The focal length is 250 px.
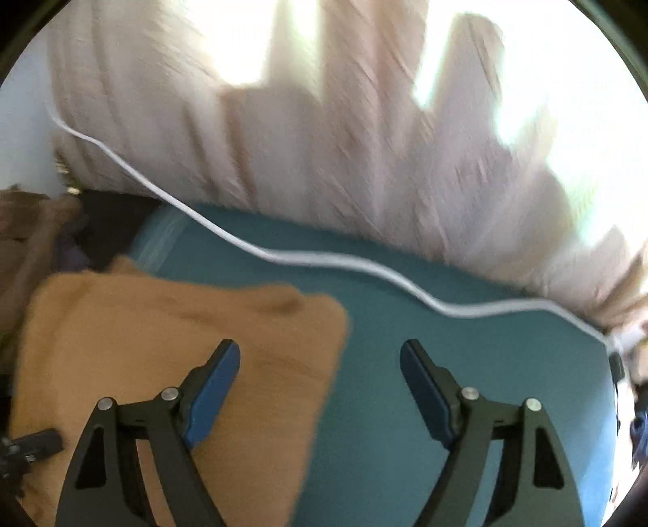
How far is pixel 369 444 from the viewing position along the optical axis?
0.517 ft

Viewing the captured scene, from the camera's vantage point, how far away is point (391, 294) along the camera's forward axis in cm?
25.6

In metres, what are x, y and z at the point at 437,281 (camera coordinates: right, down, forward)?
(0.142, 0.008, 0.270)

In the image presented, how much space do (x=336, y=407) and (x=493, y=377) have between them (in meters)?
0.171

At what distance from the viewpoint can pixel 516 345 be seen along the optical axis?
0.222 meters

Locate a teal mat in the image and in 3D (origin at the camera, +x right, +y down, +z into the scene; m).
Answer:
(516, 361), at (0.234, 0.102, 0.209)

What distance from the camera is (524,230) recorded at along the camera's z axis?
0.584 feet

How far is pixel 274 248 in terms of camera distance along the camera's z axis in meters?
0.284

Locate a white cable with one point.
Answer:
(324, 260)

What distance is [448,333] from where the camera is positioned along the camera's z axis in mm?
231

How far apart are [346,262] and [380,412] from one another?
15.5 centimetres

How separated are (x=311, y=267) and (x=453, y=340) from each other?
0.174 m

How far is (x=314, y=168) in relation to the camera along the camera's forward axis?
21.3 cm

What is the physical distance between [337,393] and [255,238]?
19.7 cm

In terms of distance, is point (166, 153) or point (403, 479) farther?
point (166, 153)

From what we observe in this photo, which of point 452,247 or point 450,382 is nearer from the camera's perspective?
point 450,382

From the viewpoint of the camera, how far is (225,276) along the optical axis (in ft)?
0.844

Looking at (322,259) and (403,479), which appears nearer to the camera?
(403,479)

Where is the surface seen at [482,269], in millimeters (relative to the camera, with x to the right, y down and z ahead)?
(186, -6, 235)
